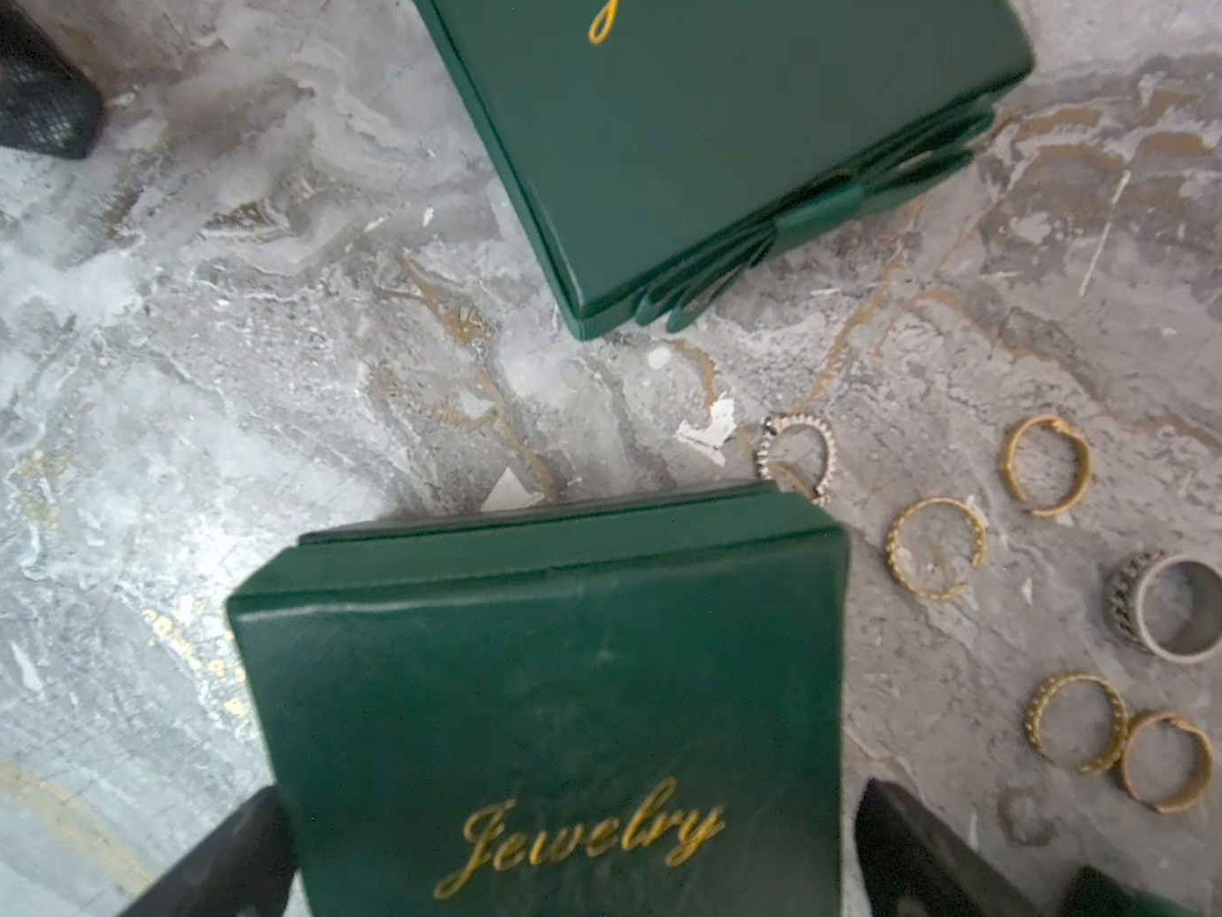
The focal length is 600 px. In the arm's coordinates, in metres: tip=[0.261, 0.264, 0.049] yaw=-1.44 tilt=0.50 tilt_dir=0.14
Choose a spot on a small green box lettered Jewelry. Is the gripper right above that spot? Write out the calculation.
Small green box lettered Jewelry: at (549, 694)
Where the gripper would land: (588, 821)
Offset right in the picture ~ -0.005 m
Offset up in the picture ~ 0.023 m
Picture right, in the arm's axes = (cos(yaw), sin(yaw)) = (cos(-1.44), sin(-1.44)) = (0.130, -0.991)
Picture up, in the arm's axes = (-sin(yaw), cos(yaw)) = (0.991, 0.130)
Move = offset right * picture right + offset up * picture up = -0.005 * (0.130, -0.991) + 0.023 * (0.991, 0.130) = (0.022, 0.008) m
Goal = tip + move = (0.261, 0.264) + (0.022, 0.008) = (0.283, 0.272) m
Distance to move = sqrt(0.022**2 + 0.008**2) = 0.023 m
Lined up (within 0.02 m)? 0.023 >= 0.02, so no
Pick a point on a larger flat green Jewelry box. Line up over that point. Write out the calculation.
Larger flat green Jewelry box: at (710, 118)
Where the gripper would land: (588, 821)
Offset right in the picture ~ 0.020 m
Offset up in the picture ~ 0.105 m
Picture right, in the arm's axes = (cos(yaw), sin(yaw)) = (cos(-1.44), sin(-1.44)) = (0.130, -0.991)
Picture up, in the arm's axes = (-sin(yaw), cos(yaw)) = (0.991, 0.130)
Move = offset right * picture right + offset up * picture up = 0.020 * (0.130, -0.991) + 0.105 * (0.991, 0.130) = (0.107, -0.006) m
Goal = tip + move = (0.261, 0.264) + (0.107, -0.006) = (0.368, 0.258) m
Distance to move = sqrt(0.107**2 + (-0.006)**2) = 0.107 m
Already lined up (within 0.02 m)? 0.107 >= 0.02, so no
